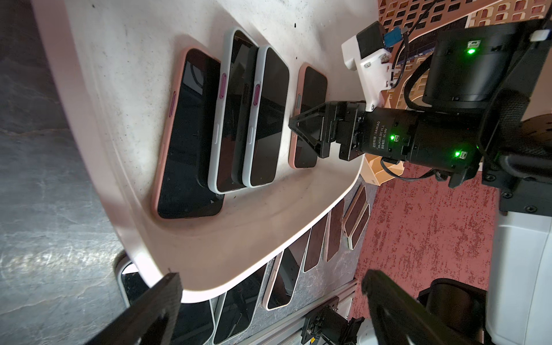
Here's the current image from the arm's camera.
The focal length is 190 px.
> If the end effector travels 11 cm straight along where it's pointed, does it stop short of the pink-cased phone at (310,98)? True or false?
True.
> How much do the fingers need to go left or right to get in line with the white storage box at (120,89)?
11.7 cm to the left.
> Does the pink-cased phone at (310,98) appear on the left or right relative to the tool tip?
Right.
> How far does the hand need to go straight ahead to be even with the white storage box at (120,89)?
9.5 cm.
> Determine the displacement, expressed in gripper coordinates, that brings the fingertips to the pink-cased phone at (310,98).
5.9 cm to the right, 4.5 cm up, 26.7 cm forward.
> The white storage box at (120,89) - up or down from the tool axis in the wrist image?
Up.
